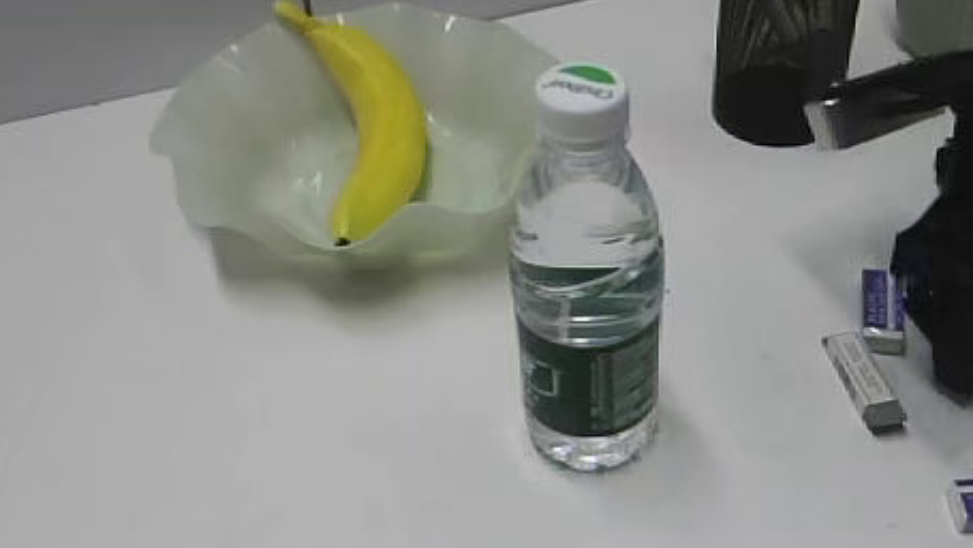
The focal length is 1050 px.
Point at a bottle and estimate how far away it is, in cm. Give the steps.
Pixel: (584, 236)
Opposite edges: (512, 267), (661, 267)
Apparent span = 661 - 512 = 149 px
Physical span ≈ 5.5 cm
Distance = focal length × physical span / apparent span = 1050 × 5.5 / 149 = 38.8 cm
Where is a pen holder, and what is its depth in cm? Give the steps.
Pixel: (788, 11)
Opposite edges: (719, 27), (851, 35)
Apparent span = √((851 - 719)² + (35 - 27)²) = 132 px
Physical span ≈ 7.4 cm
Distance = focal length × physical span / apparent span = 1050 × 7.4 / 132 = 58.9 cm
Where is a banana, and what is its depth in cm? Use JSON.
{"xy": [390, 116], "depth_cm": 57.4}
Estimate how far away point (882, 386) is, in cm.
47.8
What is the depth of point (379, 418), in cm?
47.2
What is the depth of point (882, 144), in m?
0.626
